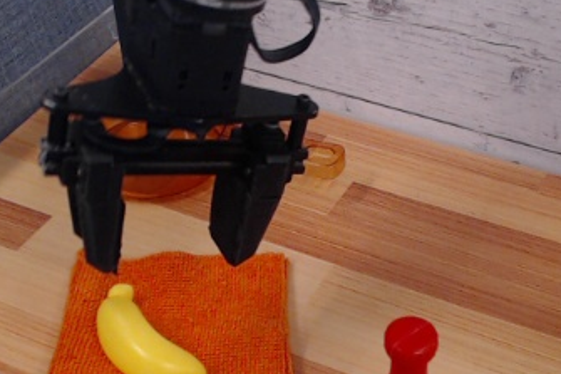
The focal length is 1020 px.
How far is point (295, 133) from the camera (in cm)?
38.9
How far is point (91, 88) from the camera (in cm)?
35.1
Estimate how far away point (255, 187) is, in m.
0.381
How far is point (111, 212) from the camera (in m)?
0.361
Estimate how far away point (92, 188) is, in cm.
35.1
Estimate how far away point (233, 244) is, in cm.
40.0
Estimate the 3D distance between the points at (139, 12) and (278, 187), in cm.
8.0
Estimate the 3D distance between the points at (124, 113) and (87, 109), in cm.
1.2
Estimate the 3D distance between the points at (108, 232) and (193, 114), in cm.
5.3
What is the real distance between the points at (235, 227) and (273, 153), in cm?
3.7
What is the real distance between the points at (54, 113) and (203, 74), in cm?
5.2
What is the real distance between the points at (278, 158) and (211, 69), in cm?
4.6
